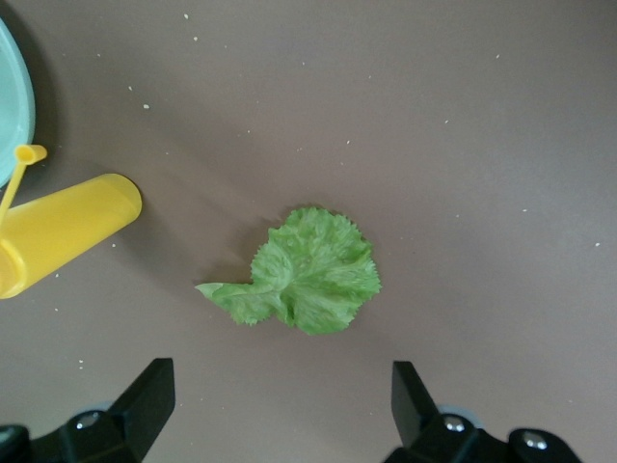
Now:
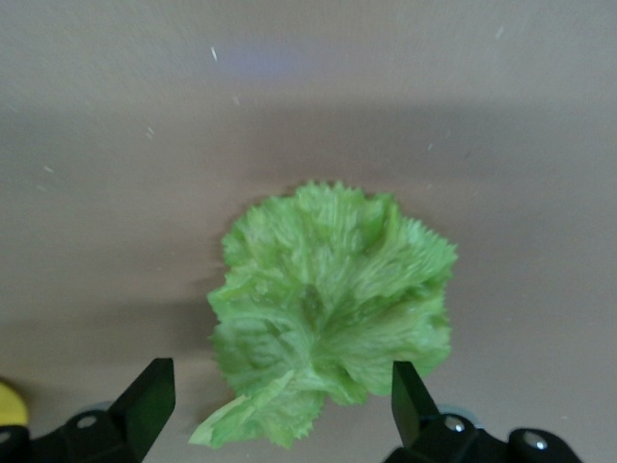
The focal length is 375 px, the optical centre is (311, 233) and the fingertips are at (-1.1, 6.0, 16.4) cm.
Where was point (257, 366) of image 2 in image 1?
[267, 272]
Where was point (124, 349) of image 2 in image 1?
[205, 224]
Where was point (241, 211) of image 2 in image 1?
[308, 205]
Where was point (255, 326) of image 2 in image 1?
[278, 256]
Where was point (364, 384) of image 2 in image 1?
[298, 317]
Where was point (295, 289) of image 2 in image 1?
[303, 253]
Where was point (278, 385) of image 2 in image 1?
[260, 289]
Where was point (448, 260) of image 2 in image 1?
[374, 290]
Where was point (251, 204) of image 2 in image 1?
[314, 206]
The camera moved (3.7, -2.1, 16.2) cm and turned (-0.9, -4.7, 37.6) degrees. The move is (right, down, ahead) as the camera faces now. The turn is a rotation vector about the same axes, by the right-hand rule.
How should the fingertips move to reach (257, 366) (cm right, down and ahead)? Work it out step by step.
In image 1: (267, 272)
Lens distortion: small
Corrected for the turn = (267, 272) rotated by (0.9, 4.7, -37.6) degrees = (327, 275)
Disparity in y = 275 - 366 = -91 px
Pixels from centre = 275 - 233 = 42 px
Depth = (focal length * move down - pixels from centre * move ahead) / disparity = (375 * (-2.1) - 42 * 16.2) / (-91) = (-787.5 - 680.4) / (-91) = -1467.9 / (-91) = 16.1 cm
Right of the camera = (x - centre x) * depth / focal length = (257 - 311) * 16.1 / 375 = -2.3 cm
Down from the camera = (y - centre y) * depth / focal length = (366 - 233) * 16.1 / 375 = 5.7 cm
From the fingertips = (right, down, depth) - fingertips = (-2.3, 5.7, 16.1) - (-1.1, 6.0, 16.4) = (-1.2, -0.3, -0.3) cm
If I closed now, would that point be between the fingertips? yes
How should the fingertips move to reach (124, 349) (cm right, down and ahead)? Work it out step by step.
In image 1: (205, 224)
Lens distortion: small
Corrected for the turn = (205, 224) rotated by (0.9, 4.7, -37.6) degrees = (250, 274)
Disparity in x = 250 - 124 = 126 px
Pixels from centre = 250 - 311 = -61 px
Depth = (focal length * move right - pixels from centre * move ahead) / disparity = (375 * 3.7 - (-61) * 16.2) / 126 = (1387.5 - (-988.2)) / 126 = 2375.7 / 126 = 18.9 cm
Right of the camera = (x - centre x) * depth / focal length = (124 - 311) * 18.9 / 375 = -9.4 cm
Down from the camera = (y - centre y) * depth / focal length = (349 - 233) * 18.9 / 375 = 5.8 cm
From the fingertips = (right, down, depth) - fingertips = (-9.4, 5.8, 18.9) - (-1.1, 6.0, 16.4) = (-8.3, -0.2, 2.5) cm
If I closed now, would that point be between the fingertips? no
